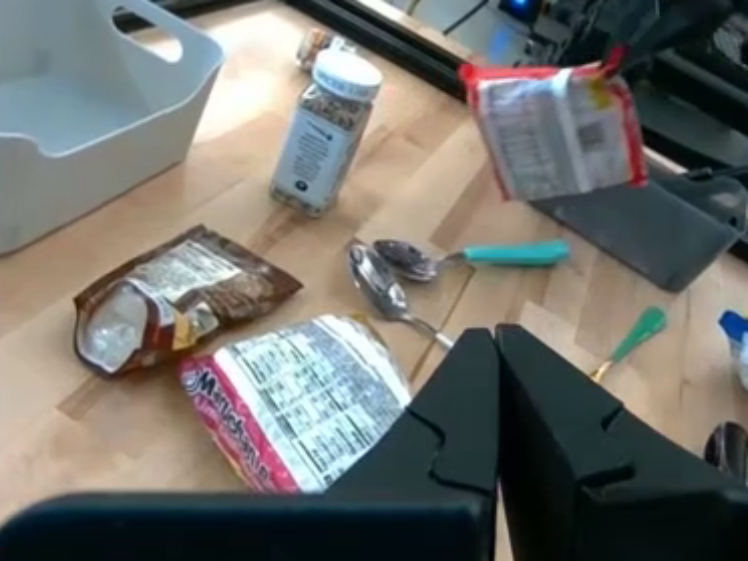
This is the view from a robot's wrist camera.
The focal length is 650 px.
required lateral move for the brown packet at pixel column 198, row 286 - left
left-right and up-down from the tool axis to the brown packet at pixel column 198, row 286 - 0.14 meters left / 0.09 meters down
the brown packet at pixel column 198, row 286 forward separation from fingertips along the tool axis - 0.22 meters
